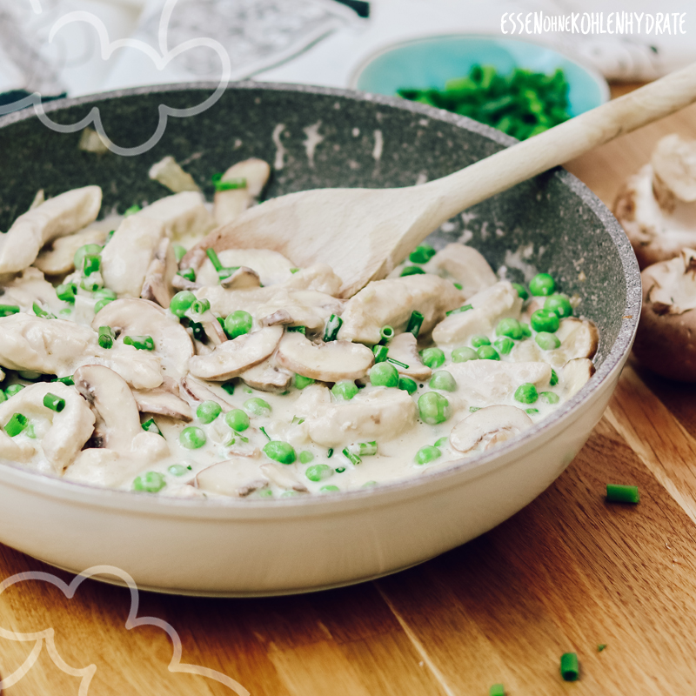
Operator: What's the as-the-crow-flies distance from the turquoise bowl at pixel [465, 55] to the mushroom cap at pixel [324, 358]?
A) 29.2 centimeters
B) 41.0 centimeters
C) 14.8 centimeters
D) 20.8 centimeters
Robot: A) 29.2 centimeters
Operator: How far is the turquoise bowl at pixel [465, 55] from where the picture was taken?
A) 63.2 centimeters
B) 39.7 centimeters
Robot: A) 63.2 centimeters
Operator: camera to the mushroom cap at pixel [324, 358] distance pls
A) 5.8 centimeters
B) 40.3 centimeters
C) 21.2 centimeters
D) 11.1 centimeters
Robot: B) 40.3 centimeters
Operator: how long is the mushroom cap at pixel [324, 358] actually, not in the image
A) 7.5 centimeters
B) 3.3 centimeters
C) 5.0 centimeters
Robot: B) 3.3 centimeters
